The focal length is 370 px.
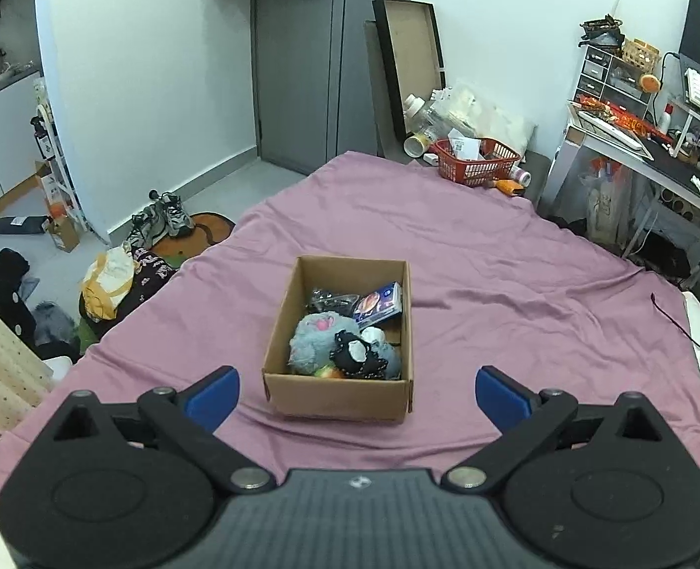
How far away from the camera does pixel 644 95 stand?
0.651 m

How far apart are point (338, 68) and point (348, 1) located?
11.62 inches

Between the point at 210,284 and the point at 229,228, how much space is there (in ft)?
2.917

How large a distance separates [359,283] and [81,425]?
1.489 feet

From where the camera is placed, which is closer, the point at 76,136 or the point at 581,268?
the point at 581,268

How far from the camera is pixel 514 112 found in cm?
104.5

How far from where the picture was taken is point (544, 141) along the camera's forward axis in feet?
3.426

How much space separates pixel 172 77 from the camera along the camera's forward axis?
1.197 m

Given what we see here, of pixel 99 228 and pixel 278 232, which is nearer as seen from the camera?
pixel 278 232

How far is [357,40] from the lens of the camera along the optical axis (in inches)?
46.64

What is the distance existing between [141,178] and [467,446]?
4.924 feet

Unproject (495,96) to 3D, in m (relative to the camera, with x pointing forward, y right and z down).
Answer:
(1.054, 0.482, -0.629)

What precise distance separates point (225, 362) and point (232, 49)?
149.4cm

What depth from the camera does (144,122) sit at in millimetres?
1201

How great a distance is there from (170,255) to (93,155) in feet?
1.682

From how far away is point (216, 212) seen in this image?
4.899ft

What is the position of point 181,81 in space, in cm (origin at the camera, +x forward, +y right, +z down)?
(123.9, -69.6, -82.9)

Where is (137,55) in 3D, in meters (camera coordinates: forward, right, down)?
(1.012, -0.798, -0.845)

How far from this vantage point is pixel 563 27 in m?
0.762

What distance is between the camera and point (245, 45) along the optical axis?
139.4cm

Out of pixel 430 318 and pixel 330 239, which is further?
pixel 330 239

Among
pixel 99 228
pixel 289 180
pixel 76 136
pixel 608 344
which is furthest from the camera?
pixel 289 180

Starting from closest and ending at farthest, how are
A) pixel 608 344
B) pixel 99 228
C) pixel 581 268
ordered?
pixel 608 344 → pixel 581 268 → pixel 99 228
